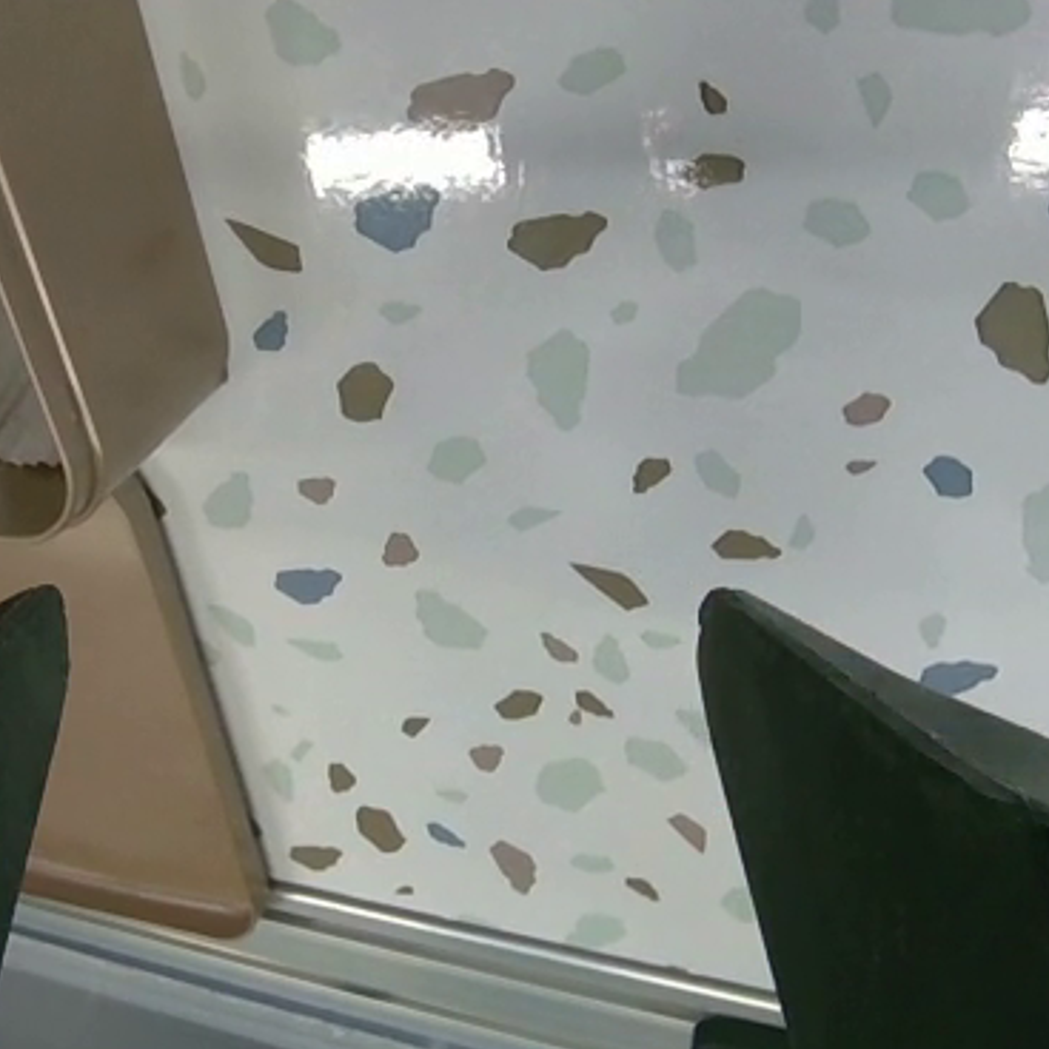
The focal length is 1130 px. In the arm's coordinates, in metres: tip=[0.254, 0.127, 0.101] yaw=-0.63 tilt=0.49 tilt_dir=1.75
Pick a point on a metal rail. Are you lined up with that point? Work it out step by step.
Metal rail: at (591, 976)
Going straight down, the gripper lands at: (555, 342)
Offset right in the picture ≈ 0.026 m
Offset up in the picture ≈ -0.199 m
Picture right, in the arm's axes = (cos(yaw), sin(yaw)) = (cos(-0.63), sin(-0.63)) = (0.808, -0.589)
Picture up, in the arm's axes = (-sin(yaw), cos(yaw)) = (0.589, 0.808)
Move = offset right * picture right + offset up * picture up = 0.026 * (0.808, -0.589) + (-0.199) * (0.589, 0.808) = (-0.096, -0.176) m
Target = tip + move = (0.254, 0.127) + (-0.096, -0.176) = (0.158, -0.049) m
Length of the move = sqrt((-0.096)^2 + (-0.176)^2) = 0.200 m
Lined up (within 0.02 m)? 0.200 >= 0.02, so no
